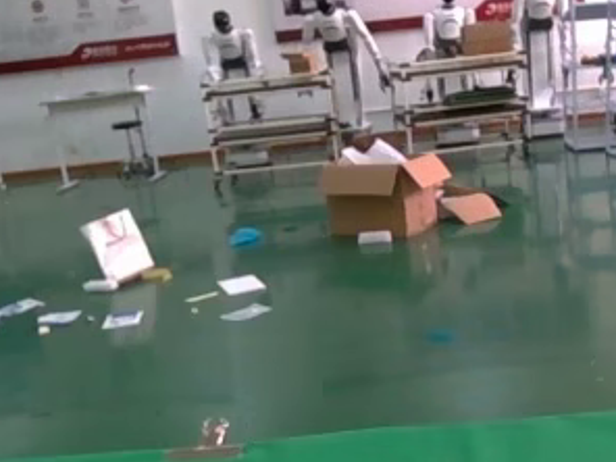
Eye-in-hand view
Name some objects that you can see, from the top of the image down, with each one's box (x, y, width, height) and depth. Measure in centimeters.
white humanoid robot: [204, 10, 60, 115], 643.1 cm
white small table: [40, 83, 126, 111], 642.5 cm
open brown cardboard box: [320, 154, 132, 85], 419.0 cm

